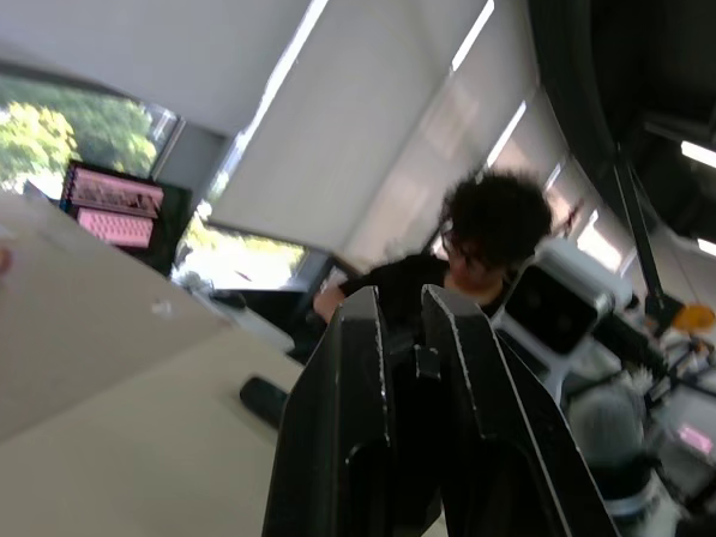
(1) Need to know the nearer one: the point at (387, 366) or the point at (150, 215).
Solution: The point at (387, 366)
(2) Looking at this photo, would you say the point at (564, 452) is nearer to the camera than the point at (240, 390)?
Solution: Yes
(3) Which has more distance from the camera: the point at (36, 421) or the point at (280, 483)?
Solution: The point at (36, 421)
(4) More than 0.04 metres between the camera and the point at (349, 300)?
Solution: Yes
